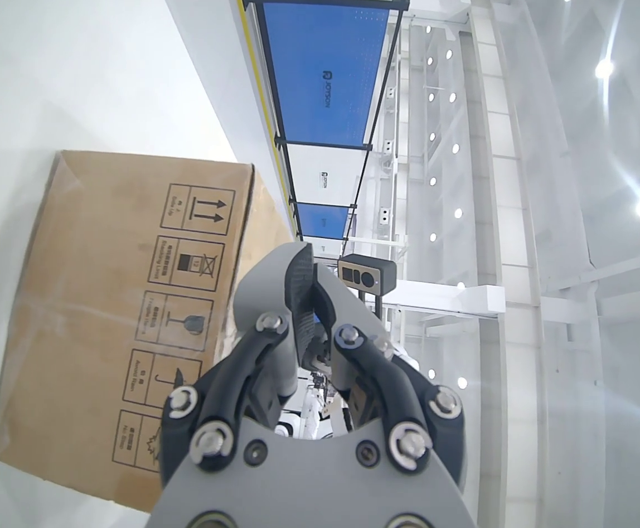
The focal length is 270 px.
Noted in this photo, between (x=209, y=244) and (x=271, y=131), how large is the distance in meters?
3.14

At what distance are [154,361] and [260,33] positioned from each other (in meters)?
2.74

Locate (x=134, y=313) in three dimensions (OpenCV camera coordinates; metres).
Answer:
(-0.126, 0.033, 0.173)

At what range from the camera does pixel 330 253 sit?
703.7cm

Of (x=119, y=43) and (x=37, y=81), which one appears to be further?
(x=119, y=43)

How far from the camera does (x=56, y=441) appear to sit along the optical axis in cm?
15.9

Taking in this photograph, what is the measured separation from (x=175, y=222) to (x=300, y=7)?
247.6 cm

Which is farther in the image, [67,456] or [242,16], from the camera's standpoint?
[242,16]

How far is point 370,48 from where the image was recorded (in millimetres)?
2074

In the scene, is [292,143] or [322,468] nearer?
[322,468]

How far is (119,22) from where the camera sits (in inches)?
8.64

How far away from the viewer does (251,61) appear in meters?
2.07

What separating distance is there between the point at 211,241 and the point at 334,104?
114.52 inches

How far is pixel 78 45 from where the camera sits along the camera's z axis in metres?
0.19

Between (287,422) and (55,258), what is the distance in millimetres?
2084

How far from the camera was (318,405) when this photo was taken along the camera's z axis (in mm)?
1752

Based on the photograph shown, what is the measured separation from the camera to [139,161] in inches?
7.63

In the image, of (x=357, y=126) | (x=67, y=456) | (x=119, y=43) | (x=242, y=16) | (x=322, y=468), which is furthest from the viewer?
(x=357, y=126)

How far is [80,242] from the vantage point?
183 mm

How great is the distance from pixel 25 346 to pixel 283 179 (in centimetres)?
383.8

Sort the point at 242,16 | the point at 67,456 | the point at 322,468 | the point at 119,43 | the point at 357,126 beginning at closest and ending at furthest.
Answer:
the point at 322,468, the point at 67,456, the point at 119,43, the point at 242,16, the point at 357,126

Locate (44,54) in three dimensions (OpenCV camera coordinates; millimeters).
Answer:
(-198, -151, 166)

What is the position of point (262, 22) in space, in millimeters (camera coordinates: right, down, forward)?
(-443, -1868, 1960)
